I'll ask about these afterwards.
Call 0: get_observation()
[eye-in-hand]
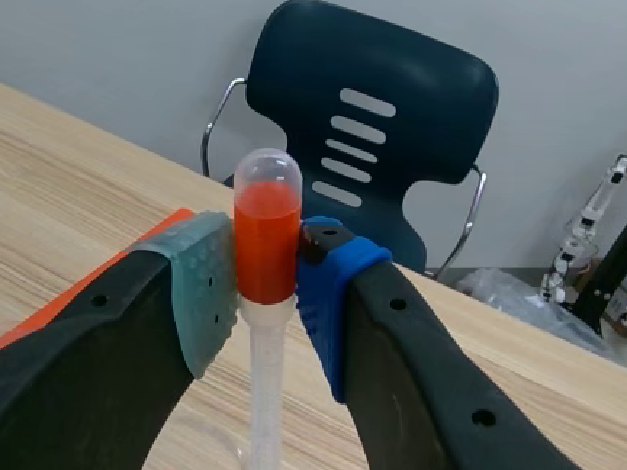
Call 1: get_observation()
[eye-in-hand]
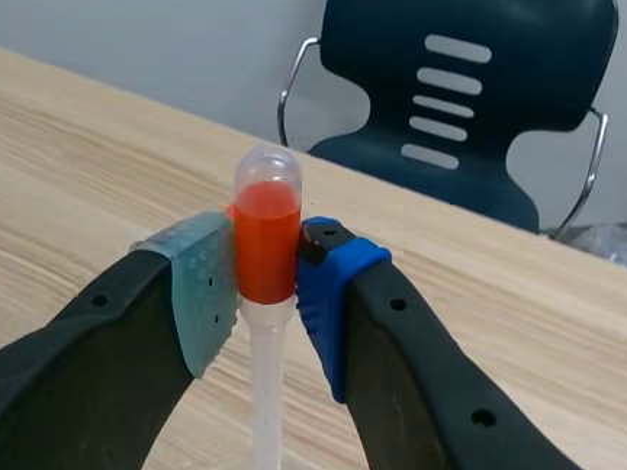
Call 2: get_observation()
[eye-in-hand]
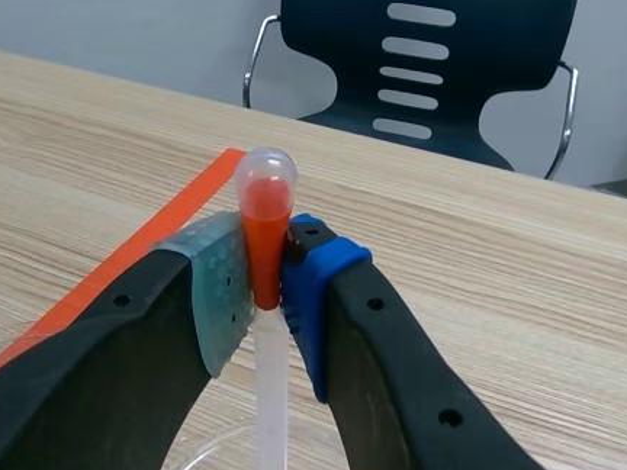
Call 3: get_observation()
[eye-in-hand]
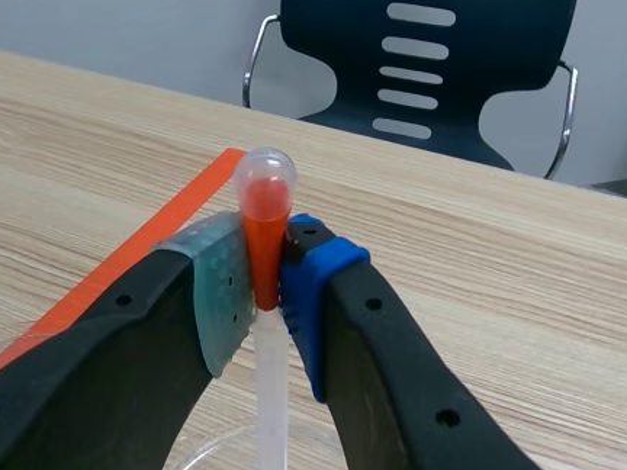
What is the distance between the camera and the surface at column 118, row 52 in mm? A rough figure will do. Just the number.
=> 1017
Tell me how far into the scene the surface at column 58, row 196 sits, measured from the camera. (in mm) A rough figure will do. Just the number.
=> 343
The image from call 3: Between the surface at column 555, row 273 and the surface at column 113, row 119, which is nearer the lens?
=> surface at column 555, row 273
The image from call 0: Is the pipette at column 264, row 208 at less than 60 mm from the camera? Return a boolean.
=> False
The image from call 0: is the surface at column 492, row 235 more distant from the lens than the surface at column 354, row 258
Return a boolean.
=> True
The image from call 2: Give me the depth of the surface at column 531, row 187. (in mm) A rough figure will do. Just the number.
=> 384
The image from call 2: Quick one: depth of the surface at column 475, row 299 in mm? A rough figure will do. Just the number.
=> 296
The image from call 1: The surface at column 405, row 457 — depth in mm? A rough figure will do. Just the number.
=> 66
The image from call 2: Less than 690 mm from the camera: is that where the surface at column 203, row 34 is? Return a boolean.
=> False
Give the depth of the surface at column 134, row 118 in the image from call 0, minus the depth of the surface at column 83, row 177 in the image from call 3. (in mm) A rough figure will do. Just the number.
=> 821
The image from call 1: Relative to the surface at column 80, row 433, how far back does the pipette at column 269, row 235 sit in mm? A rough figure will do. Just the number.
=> 29
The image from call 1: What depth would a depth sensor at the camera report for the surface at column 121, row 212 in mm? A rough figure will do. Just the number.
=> 387
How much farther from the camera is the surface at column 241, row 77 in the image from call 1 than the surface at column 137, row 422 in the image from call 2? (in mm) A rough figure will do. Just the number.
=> 1014
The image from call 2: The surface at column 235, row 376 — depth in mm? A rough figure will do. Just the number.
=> 248
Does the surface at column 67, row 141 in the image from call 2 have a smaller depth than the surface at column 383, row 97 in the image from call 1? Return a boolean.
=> True
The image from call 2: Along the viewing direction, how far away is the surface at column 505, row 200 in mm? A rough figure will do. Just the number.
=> 371
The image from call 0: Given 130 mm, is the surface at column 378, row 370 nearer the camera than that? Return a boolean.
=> True
